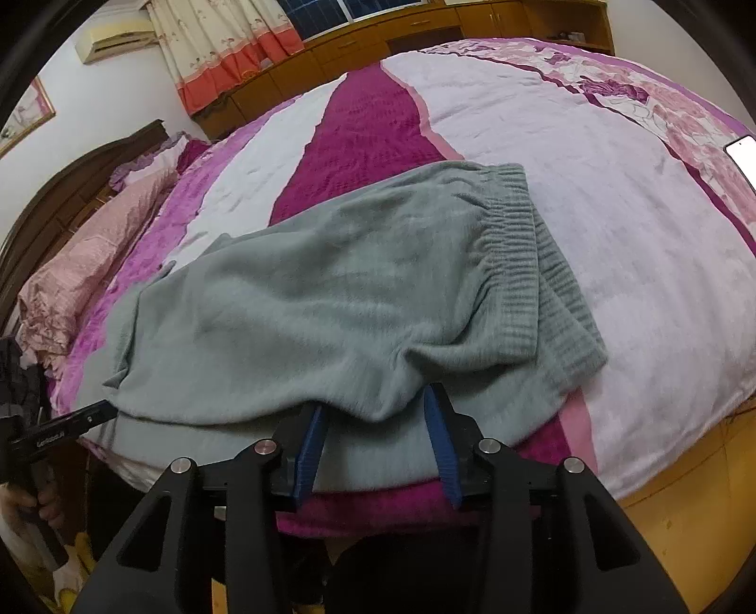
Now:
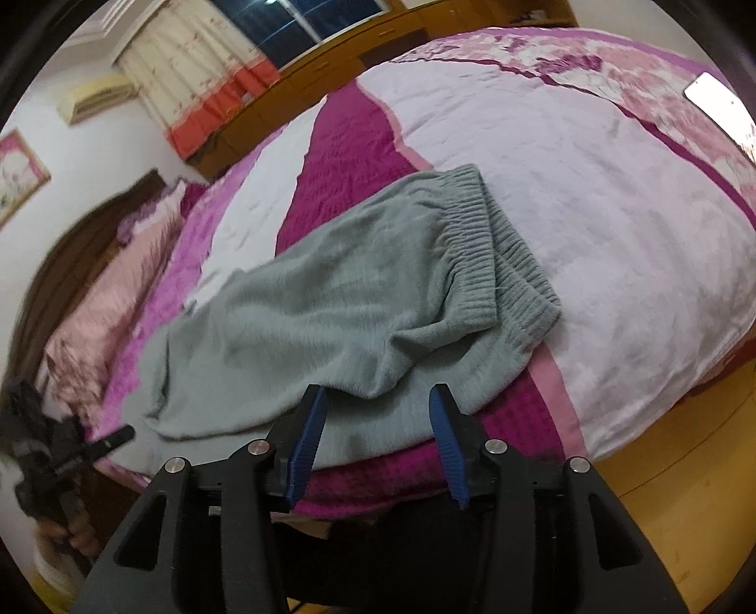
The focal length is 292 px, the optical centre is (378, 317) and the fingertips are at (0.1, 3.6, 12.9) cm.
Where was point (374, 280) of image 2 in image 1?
[388, 275]
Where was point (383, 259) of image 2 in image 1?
[404, 252]
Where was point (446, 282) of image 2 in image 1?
[478, 296]
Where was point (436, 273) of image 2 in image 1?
[469, 283]
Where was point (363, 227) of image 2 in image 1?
[383, 210]
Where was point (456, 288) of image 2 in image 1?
[491, 305]
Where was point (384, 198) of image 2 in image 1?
[409, 182]
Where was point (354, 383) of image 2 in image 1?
[357, 402]
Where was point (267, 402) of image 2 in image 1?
[240, 398]
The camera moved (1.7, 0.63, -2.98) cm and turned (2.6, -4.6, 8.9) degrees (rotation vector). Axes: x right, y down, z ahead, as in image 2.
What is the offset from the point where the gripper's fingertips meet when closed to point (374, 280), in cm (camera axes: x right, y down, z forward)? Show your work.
In image 1: (388, 275)
Lens distortion: small
Without the rotation = (388, 275) rotated by (-2.6, 4.6, -8.9) degrees = (406, 285)
Disparity in x = 406 - 374 = 32 px
Pixels from centre = 406 - 378 = 28 px
Depth = (focal length × move right - pixels from centre × move ahead) / disparity = (292 × 1.7 - 28 × (-2.98)) / 32 = (496.4 - (-83.44)) / 32 = 579.84 / 32 = 18.1 cm
Right of the camera = (x - centre x) × depth / focal length = (374 - 378) × 18.1 / 292 = -0.2 cm
Down from the camera = (y - centre y) × depth / focal length = (280 - 317) × 18.1 / 292 = -2.3 cm
From the fingertips = (right, down, depth) - fingertips = (-0.2, -2.3, 18.1) - (0.1, 3.6, 12.9) = (-0.3, -5.9, 5.2) cm
Is that point where the fingertips would close? no
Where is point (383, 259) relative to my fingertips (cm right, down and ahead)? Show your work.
In image 1: (404, 252)
Lens distortion: small
Without the rotation = (404, 252) rotated by (-2.6, 4.6, -8.9) degrees = (418, 260)
Disparity in x = 418 - 383 = 35 px
Pixels from centre = 418 - 378 = 40 px
Depth = (focal length × move right - pixels from centre × move ahead) / disparity = (292 × 1.7 - 40 × (-2.98)) / 35 = (496.4 - (-119.2)) / 35 = 615.6 / 35 = 17.6 cm
Right of the camera = (x - centre x) × depth / focal length = (383 - 378) × 17.6 / 292 = 0.3 cm
Down from the camera = (y - centre y) × depth / focal length = (259 - 317) × 17.6 / 292 = -3.5 cm
From the fingertips = (right, down, depth) - fingertips = (0.3, -3.5, 17.6) - (0.1, 3.6, 12.9) = (0.2, -7.1, 4.7) cm
Is that point where the fingertips would close? no
